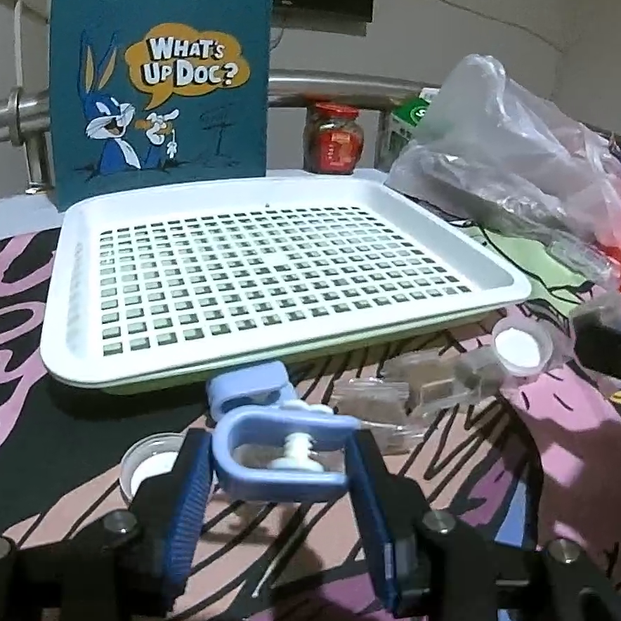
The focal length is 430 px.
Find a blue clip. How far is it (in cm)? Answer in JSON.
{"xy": [298, 431], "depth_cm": 12.1}
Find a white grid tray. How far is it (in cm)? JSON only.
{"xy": [189, 279], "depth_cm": 29.5}
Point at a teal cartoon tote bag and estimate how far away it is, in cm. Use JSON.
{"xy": [158, 51], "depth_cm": 40.3}
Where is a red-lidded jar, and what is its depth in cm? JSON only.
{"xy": [334, 136], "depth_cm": 56.0}
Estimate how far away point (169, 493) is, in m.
0.088
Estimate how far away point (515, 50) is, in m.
1.718
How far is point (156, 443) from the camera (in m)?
0.181
